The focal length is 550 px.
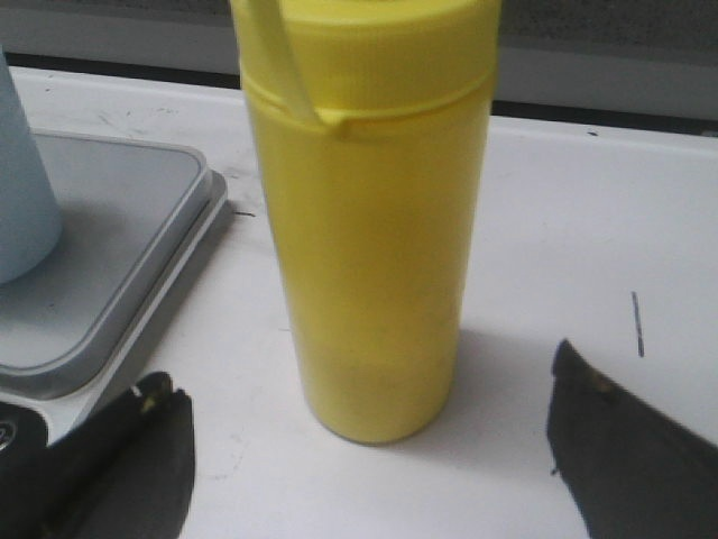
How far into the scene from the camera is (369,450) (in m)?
0.21

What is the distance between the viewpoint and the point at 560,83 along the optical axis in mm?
362

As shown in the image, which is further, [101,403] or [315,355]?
[101,403]

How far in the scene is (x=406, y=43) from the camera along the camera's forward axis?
0.11 m

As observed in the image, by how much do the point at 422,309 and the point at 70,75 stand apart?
0.40m

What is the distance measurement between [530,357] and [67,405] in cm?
18.7

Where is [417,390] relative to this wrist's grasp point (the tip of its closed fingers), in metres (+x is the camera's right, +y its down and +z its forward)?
(0.019, 0.015, 0.080)

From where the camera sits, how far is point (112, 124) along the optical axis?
1.277 ft

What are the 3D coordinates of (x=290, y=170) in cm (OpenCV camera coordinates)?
(-1.5, -2.0, 12.9)

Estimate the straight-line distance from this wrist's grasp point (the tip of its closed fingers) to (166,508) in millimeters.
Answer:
43

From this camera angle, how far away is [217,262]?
28.9cm

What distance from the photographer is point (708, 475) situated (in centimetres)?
7.2

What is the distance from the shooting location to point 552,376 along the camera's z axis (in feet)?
0.77

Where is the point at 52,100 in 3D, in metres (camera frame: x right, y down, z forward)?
(-0.225, -0.116, 0.413)

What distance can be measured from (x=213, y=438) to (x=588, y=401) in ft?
0.53

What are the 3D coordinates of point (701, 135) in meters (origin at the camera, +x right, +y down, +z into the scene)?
(0.226, -0.079, 0.364)

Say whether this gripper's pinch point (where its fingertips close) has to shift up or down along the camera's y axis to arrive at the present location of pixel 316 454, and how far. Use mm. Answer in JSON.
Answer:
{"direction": "down", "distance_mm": 44}

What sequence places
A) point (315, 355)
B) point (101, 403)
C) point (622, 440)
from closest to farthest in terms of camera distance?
point (622, 440) → point (315, 355) → point (101, 403)

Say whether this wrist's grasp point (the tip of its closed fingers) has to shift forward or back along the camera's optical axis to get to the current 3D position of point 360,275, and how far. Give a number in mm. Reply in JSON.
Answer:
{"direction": "forward", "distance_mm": 32}

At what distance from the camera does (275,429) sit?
220 millimetres

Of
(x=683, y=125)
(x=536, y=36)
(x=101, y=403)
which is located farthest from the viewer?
(x=683, y=125)

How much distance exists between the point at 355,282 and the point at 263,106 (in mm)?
54

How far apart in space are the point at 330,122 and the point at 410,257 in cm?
4.6

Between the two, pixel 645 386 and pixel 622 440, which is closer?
pixel 622 440

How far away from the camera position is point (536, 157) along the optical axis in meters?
0.35

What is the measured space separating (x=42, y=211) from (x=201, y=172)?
79 mm

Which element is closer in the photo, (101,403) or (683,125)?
(101,403)
